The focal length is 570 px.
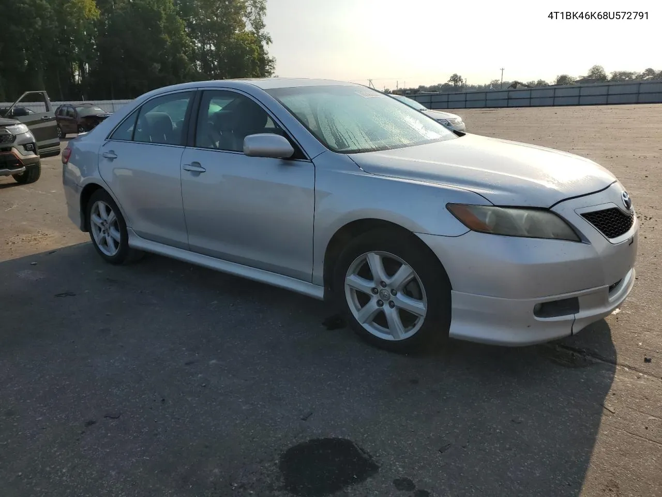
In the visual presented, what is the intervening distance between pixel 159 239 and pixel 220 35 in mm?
74393

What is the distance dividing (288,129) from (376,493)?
2.40m

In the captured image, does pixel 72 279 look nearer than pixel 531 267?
No

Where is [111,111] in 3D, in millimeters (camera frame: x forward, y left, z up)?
(35688, 13717, 8547)

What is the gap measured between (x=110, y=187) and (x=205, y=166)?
1367 mm

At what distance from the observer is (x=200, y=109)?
4488 mm

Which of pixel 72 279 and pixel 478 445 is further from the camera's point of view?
pixel 72 279

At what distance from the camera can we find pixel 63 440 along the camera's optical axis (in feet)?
8.93

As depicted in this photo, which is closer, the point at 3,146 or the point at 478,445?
the point at 478,445

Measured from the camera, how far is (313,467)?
2.46 metres

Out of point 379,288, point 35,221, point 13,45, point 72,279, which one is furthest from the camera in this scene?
point 13,45

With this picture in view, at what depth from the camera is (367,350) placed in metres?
3.54

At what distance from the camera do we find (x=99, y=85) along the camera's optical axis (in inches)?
2253

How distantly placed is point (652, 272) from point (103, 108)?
38.1 metres

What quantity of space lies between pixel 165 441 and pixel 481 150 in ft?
8.65

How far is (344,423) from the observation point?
279 centimetres

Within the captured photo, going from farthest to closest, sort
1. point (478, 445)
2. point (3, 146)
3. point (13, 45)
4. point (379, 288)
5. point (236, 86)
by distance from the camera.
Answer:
point (13, 45), point (3, 146), point (236, 86), point (379, 288), point (478, 445)

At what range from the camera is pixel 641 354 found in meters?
3.33

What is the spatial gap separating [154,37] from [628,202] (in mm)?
61357

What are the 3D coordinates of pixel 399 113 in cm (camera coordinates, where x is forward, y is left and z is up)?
(448, -53, 106)

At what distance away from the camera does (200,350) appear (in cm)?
364

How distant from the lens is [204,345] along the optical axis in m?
3.71

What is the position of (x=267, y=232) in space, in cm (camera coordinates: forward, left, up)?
(390, 44, 11)
